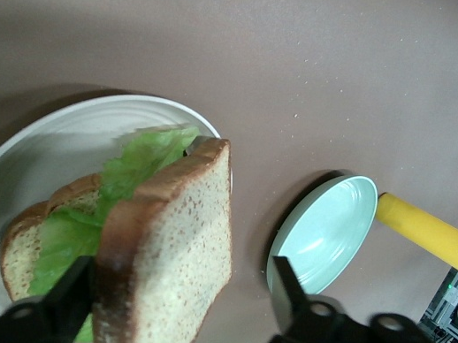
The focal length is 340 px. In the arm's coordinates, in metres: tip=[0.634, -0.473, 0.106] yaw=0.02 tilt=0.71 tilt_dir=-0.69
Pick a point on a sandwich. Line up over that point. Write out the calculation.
Sandwich: pixel (150, 217)
Spot straight below the gripper: (184, 266)
Gap right in the image ≈ -0.014 m
Gap up in the image ≈ 0.042 m
Image right, in the arm's axes = (cos(yaw), sin(yaw)) = (cos(0.02), sin(0.02)) = (1.000, 0.020)
Image up, in the arm's axes = (-sin(yaw), cos(yaw)) = (-0.020, 1.000)
Move = gap right × image right + gap up × image up = -0.014 × (1.000, 0.020) + 0.042 × (-0.020, 1.000) = (-0.015, 0.042) m
Target = tip + move = (0.634, -0.473) + (-0.015, 0.042) = (0.619, -0.431) m
Distance to move = √((-0.015)² + 0.042²) = 0.045 m
Lined up before moving (within 0.02 m)? 0.045 ≥ 0.02, so no
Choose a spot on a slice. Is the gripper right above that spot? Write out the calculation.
Slice: pixel (164, 256)
Spot straight below the gripper: (184, 266)
Gap right in the image ≈ -0.014 m
Gap up in the image ≈ 0.024 m
Image right, in the arm's axes = (cos(yaw), sin(yaw)) = (cos(0.02), sin(0.02)) = (1.000, 0.020)
Image up, in the arm's axes = (-sin(yaw), cos(yaw)) = (-0.020, 1.000)
Move = gap right × image right + gap up × image up = -0.014 × (1.000, 0.020) + 0.024 × (-0.020, 1.000) = (-0.014, 0.024) m
Target = tip + move = (0.634, -0.473) + (-0.014, 0.024) = (0.620, -0.449) m
Distance to move = √((-0.014)² + 0.024²) = 0.028 m
Lined up (within 0.02 m)? 0.028 ≥ 0.02, so no
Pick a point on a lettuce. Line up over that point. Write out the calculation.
Lettuce: pixel (70, 232)
Spot straight below the gripper: (184, 266)
Gap right in the image ≈ -0.038 m
Gap up in the image ≈ -0.021 m, ignoring height (the point only appears above the landing spot because of the viewpoint)
Image right, in the arm's axes = (cos(yaw), sin(yaw)) = (cos(0.02), sin(0.02)) = (1.000, 0.020)
Image up, in the arm's axes = (-sin(yaw), cos(yaw)) = (-0.020, 1.000)
Move = gap right × image right + gap up × image up = -0.038 × (1.000, 0.020) + (-0.021) × (-0.020, 1.000) = (-0.038, -0.022) m
Target = tip + move = (0.634, -0.473) + (-0.038, -0.022) = (0.596, -0.495) m
Distance to move = √((-0.038)² + (-0.022)²) = 0.044 m
Lined up before moving (within 0.02 m)? 0.044 ≥ 0.02, so no
